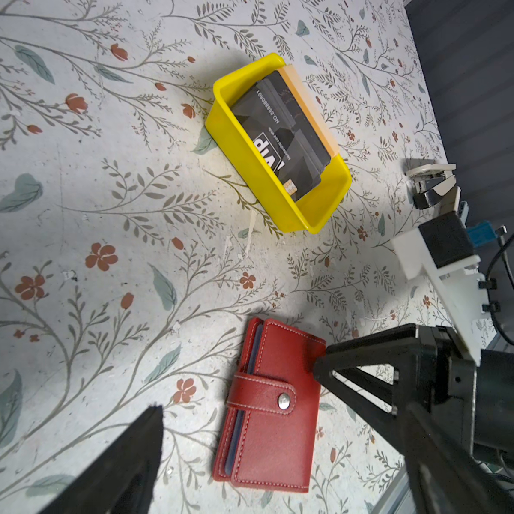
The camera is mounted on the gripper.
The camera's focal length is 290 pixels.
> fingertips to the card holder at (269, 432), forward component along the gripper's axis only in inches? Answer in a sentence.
Depth-wise, along the approach, the card holder lies in front of the fingers by 2.6 in.
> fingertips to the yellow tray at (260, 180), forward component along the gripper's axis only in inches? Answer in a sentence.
Depth-wise, along the approach, the yellow tray lies in front of the fingers by 6.9 in.
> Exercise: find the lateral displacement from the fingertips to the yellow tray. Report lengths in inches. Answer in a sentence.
The horizontal offset in the image from the tool tip to the yellow tray is 0.6 in left.
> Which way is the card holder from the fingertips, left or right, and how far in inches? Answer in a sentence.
The arm's lateral step to align the jaws with the card holder is 0.3 in left.
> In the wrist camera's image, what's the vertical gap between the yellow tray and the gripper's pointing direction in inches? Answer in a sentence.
In the end effector frame, the vertical misalignment between the approach axis and the yellow tray is 1.3 in up.
